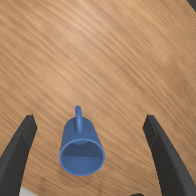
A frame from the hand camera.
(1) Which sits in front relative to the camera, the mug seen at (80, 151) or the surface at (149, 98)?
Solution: Pretty sure it's the mug seen at (80, 151).
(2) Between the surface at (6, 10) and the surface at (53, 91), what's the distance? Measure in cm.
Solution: Around 23.9cm.
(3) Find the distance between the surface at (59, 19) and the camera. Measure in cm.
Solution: That's 25.3cm.
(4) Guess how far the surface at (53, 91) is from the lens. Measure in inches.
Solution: 10.8in.
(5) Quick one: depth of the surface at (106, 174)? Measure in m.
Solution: The depth is 0.329m.
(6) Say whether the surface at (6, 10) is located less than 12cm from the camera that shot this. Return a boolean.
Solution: false
